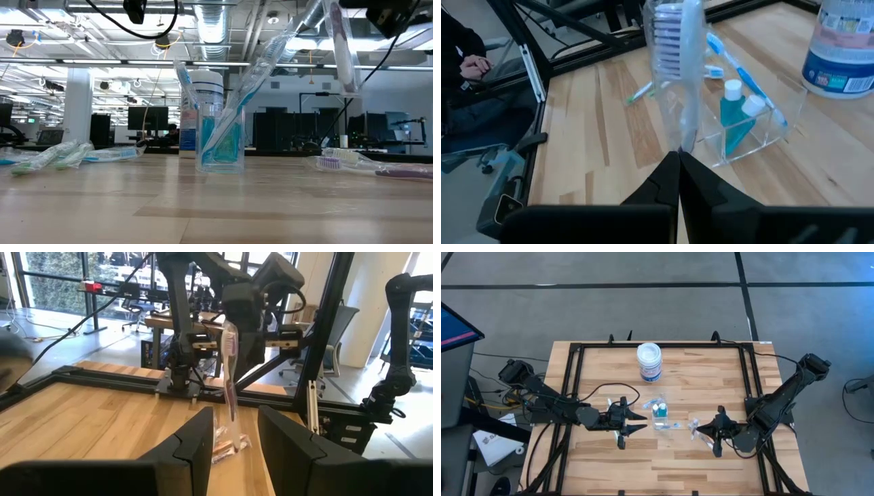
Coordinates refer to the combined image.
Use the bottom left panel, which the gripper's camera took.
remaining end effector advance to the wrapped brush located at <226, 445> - 289 mm
